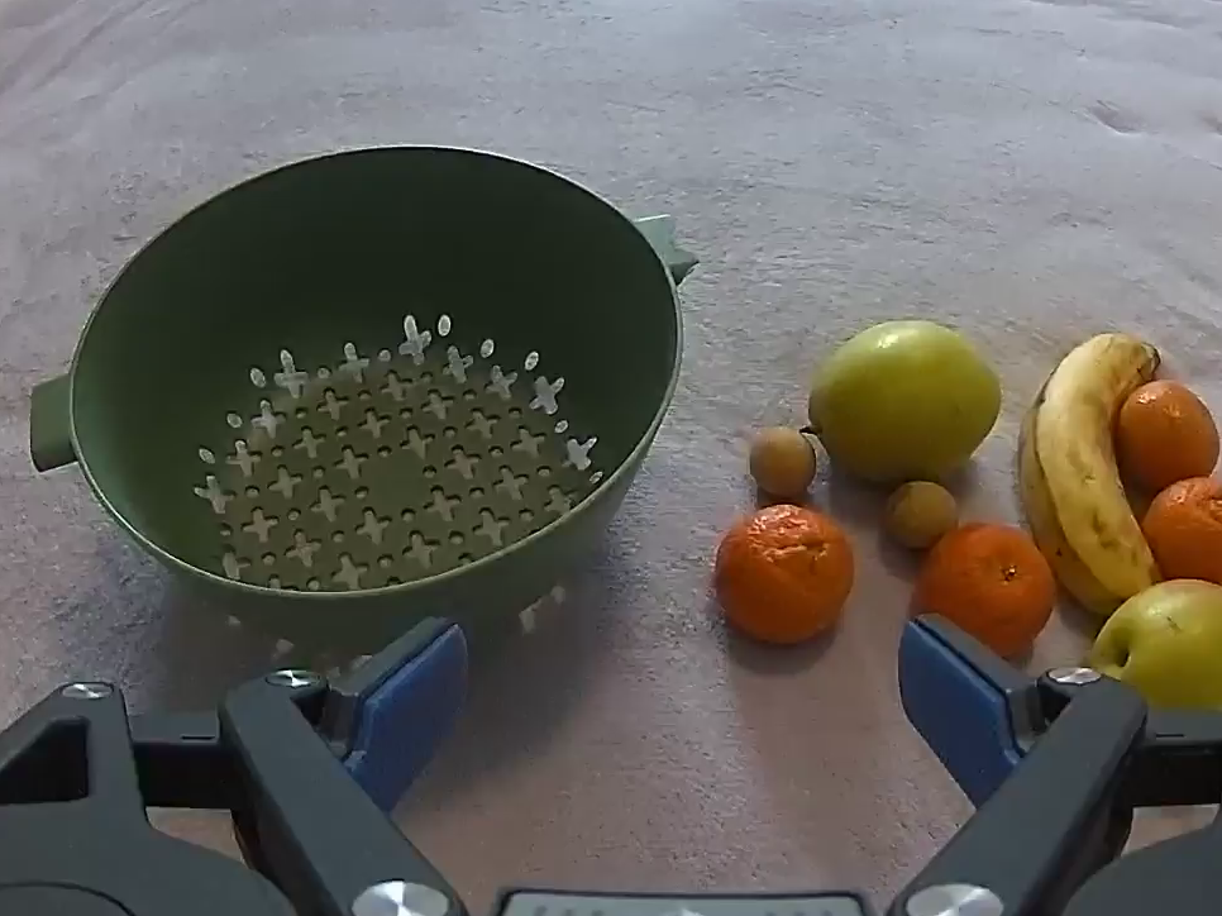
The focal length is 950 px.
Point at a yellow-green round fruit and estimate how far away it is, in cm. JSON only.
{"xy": [903, 400], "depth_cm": 32.9}
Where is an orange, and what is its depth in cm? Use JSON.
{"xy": [784, 571], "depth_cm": 29.4}
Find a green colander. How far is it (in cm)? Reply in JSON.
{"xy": [383, 382], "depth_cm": 37.2}
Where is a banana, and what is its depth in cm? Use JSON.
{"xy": [1087, 389], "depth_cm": 36.1}
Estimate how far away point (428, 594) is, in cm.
22.4
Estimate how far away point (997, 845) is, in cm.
6.9
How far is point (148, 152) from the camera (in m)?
0.478
